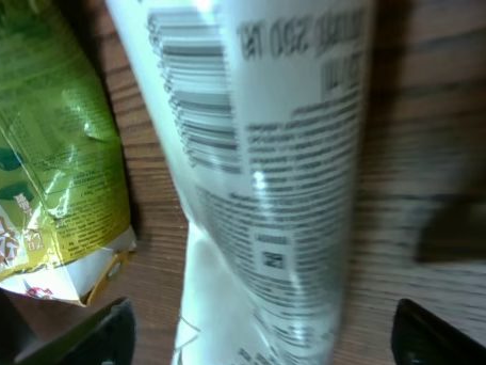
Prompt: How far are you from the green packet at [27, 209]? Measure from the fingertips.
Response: 10 centimetres

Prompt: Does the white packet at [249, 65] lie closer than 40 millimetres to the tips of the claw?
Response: no

